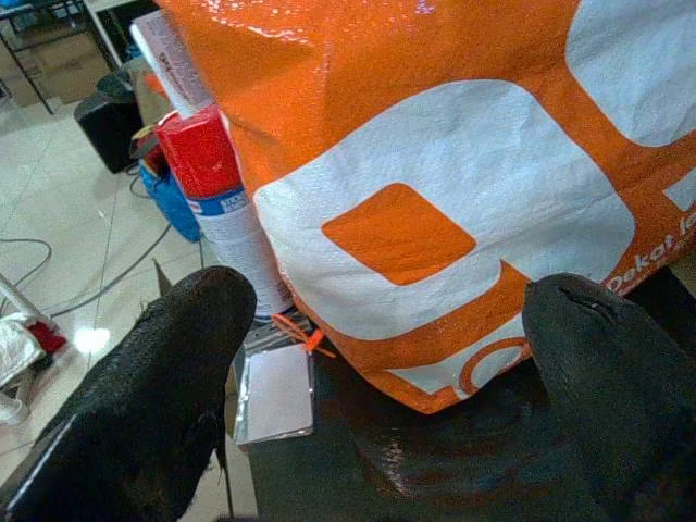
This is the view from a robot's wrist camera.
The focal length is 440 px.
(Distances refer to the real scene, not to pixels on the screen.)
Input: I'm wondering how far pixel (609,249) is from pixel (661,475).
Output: approximately 23.5cm
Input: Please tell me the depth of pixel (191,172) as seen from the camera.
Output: approximately 28.7cm
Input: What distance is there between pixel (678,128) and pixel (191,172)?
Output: approximately 28.3cm
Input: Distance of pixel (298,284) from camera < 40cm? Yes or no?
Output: yes
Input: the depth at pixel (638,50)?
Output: approximately 19.7cm
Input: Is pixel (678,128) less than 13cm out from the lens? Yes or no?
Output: no
